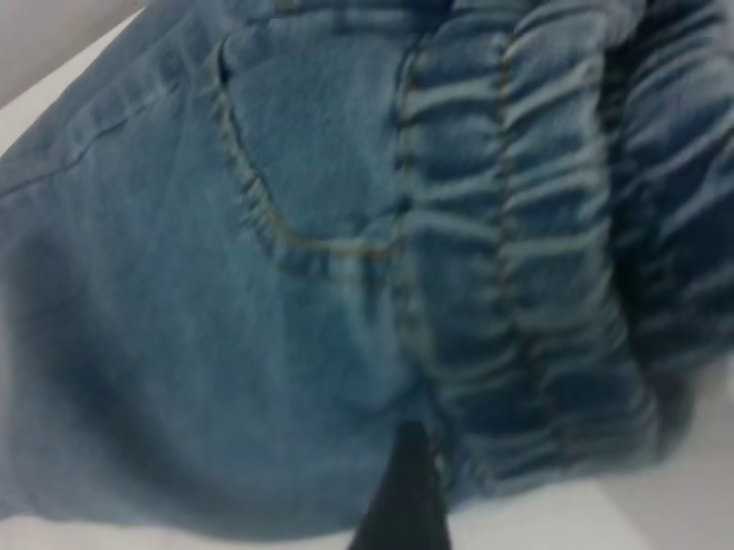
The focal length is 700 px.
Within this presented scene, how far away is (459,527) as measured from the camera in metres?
0.205

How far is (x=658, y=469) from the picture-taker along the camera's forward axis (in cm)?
16.9

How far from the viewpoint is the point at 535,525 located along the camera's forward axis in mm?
185

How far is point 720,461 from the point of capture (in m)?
0.157

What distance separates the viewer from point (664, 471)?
16.8cm

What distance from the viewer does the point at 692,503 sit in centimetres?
16.0

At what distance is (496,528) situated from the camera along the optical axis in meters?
0.193

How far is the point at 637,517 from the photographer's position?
0.168m
